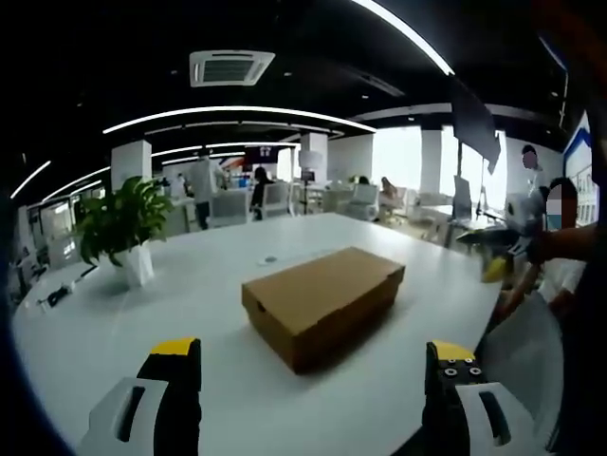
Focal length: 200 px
[INFO] the point at <358, 222> depth (from camera): 3.8 feet.
[INFO] camera range to the point at <273, 82>: 8.5 feet.
[INFO] camera range to the point at <384, 182>: 12.9 feet.
[INFO] range to the point at <154, 284>: 1.5 feet.
